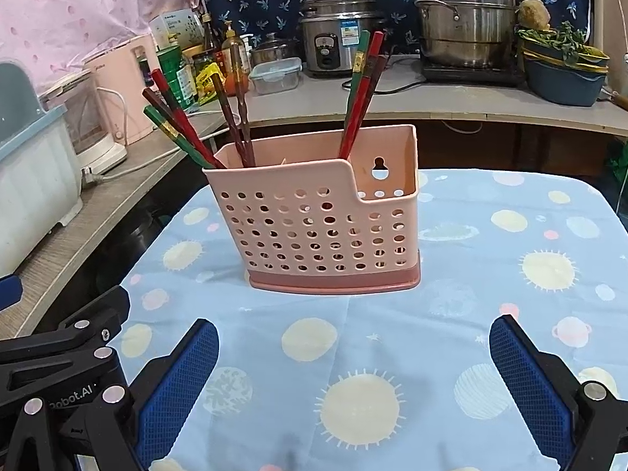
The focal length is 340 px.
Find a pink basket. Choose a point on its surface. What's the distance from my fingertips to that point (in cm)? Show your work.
Where the fingertips would meet: at (358, 321), depth ≈ 12.9 cm
Pink basket: at (315, 222), depth ≈ 28.6 cm
Forward = object depth − fingertip depth = 28.6 − 12.9 = 15.7 cm
Right of the fingertips ≈ -3.5 cm
Down from the fingertips ≈ -4.1 cm
Distance = √(forward² + right² + down²) = √(15.7² + (-3.5)² + (-4.1)²) = 16.6 cm
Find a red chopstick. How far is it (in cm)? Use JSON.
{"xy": [185, 129], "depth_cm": 24.9}
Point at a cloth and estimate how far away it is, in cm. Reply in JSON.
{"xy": [273, 447], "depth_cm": 21.5}
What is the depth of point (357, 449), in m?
0.210
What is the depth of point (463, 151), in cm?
77.9
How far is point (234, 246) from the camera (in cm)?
42.0
